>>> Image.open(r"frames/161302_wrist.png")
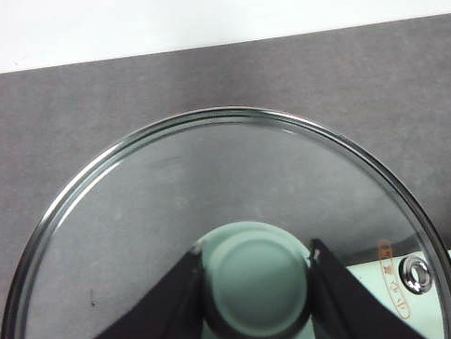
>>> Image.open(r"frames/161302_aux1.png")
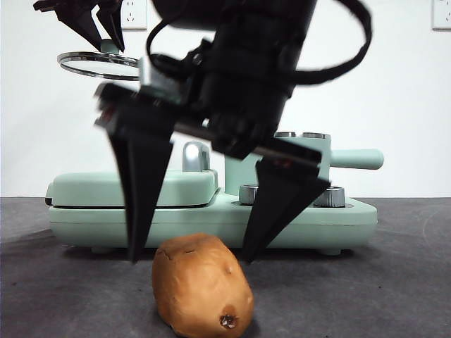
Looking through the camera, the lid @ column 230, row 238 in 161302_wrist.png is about 11.1 cm away.
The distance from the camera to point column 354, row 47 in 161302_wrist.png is 53.1 cm.
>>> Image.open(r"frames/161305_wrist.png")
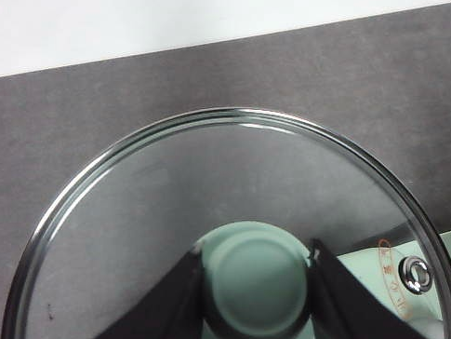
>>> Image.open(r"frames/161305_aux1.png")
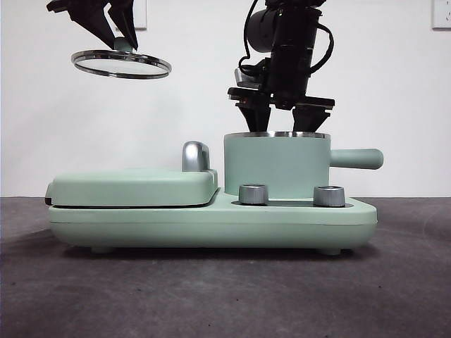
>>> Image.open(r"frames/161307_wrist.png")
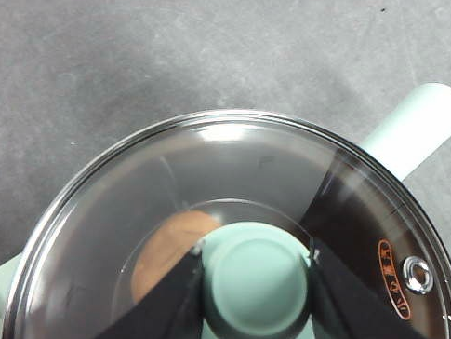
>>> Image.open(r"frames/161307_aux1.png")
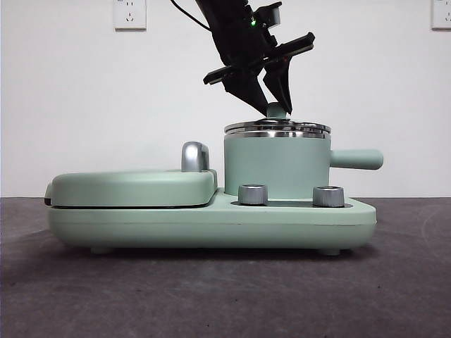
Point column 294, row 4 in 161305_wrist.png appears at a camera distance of 51.4 cm.
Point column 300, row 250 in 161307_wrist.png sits 11.5 cm from the camera.
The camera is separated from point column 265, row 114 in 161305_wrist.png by 17.3 cm.
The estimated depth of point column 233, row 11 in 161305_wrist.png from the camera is 50.2 cm.
